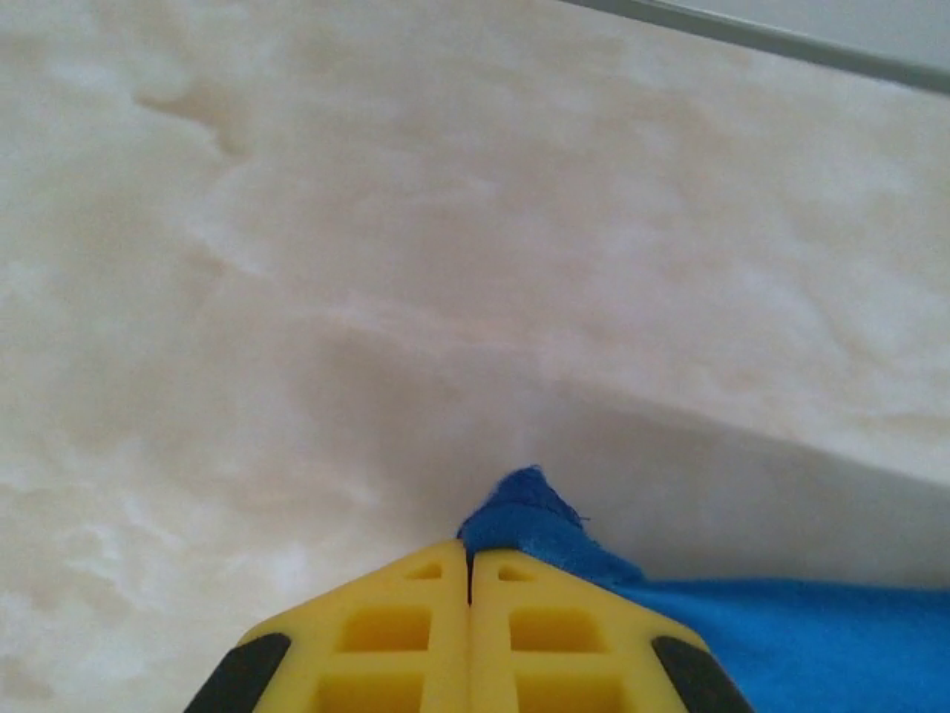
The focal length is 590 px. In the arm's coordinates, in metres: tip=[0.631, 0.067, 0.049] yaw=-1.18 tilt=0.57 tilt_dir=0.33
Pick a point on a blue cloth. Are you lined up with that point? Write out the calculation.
Blue cloth: pixel (806, 646)
Where the gripper would land: (465, 545)
Offset right in the picture ≈ 0.065 m
Offset up in the picture ≈ -0.018 m
Picture right, in the arm's axes = (cos(yaw), sin(yaw)) = (cos(-1.18), sin(-1.18)) = (0.381, -0.925)
Picture up, in the arm's axes = (-sin(yaw), cos(yaw)) = (0.925, 0.381)
Move = offset right * picture right + offset up * picture up = 0.065 * (0.381, -0.925) + (-0.018) * (0.925, 0.381) = (0.008, -0.067) m
Target = tip + move = (0.631, 0.067) + (0.008, -0.067) = (0.639, 0.000) m
Length of the move = sqrt(0.008^2 + (-0.067)^2) = 0.067 m
Lined up (within 0.02 m)? 0.067 >= 0.02, so no
